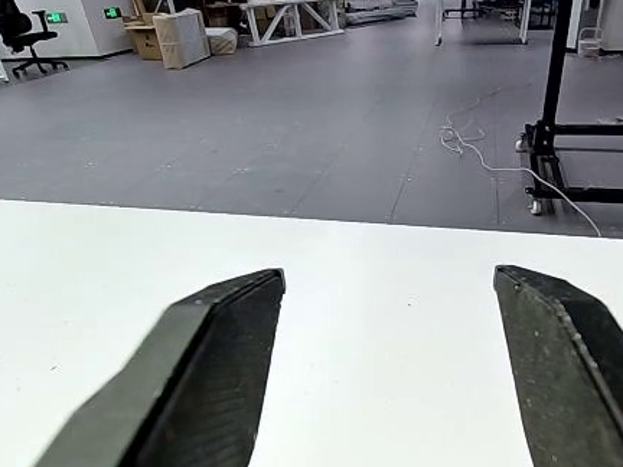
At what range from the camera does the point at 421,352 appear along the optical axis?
0.897 ft

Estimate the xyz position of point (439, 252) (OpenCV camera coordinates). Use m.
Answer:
(0.108, 0.016, 0.358)

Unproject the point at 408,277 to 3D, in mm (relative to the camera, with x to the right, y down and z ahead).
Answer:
(77, 35, 339)

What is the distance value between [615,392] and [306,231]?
0.37m

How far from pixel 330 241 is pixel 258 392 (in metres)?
0.31

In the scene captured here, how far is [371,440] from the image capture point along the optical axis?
22.9 cm

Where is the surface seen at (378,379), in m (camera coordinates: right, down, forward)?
(0.041, 0.090, 0.261)

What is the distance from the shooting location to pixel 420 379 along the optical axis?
0.839 feet

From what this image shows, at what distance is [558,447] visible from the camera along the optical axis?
2.48 inches

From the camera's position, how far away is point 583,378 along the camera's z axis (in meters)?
0.06

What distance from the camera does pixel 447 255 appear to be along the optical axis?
0.35 meters

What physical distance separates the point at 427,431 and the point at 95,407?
209mm

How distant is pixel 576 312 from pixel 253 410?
0.06m

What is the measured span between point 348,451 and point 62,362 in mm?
209

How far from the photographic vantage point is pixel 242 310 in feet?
0.27

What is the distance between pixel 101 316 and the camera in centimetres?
35.3

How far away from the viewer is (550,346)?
0.217 feet

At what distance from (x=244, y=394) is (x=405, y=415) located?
187mm
